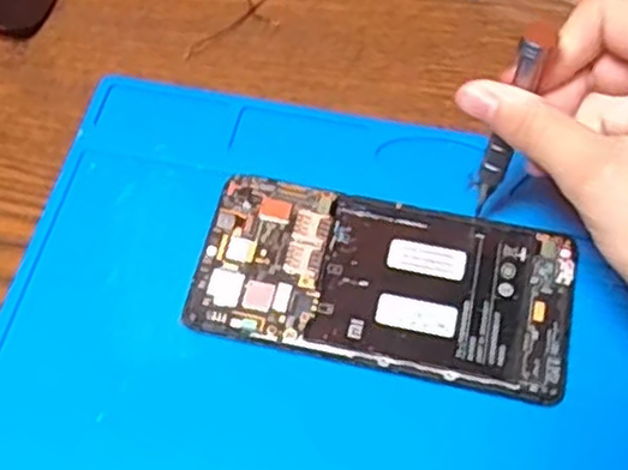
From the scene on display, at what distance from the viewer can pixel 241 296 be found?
0.33 metres

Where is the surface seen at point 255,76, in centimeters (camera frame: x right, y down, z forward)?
(-2.8, -7.6, 40.0)

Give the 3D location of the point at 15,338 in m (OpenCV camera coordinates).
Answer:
(-0.120, 0.042, 0.338)

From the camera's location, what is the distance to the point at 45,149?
384 mm

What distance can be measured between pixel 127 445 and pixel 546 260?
18.0cm

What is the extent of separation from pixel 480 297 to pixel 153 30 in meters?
0.21

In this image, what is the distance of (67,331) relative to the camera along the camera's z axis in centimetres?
33.8

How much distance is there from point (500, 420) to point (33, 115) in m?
0.25

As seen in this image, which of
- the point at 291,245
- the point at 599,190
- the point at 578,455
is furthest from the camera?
the point at 291,245

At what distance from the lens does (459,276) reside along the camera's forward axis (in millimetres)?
340

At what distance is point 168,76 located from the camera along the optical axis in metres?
0.40

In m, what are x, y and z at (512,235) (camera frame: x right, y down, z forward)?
(0.082, 0.000, 0.348)

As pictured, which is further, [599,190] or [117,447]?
[117,447]

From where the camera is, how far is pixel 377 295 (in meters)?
0.34

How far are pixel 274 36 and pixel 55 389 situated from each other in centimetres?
19.5

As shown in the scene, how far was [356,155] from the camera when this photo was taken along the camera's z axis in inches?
14.71

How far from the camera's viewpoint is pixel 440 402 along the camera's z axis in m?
0.31

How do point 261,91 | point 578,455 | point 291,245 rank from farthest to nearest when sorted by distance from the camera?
1. point 261,91
2. point 291,245
3. point 578,455

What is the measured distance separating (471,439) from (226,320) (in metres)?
0.10

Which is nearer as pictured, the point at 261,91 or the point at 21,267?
the point at 21,267

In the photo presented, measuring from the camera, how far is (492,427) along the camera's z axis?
12.26 inches

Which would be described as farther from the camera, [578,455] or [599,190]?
[578,455]

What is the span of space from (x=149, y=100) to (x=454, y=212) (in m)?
0.15
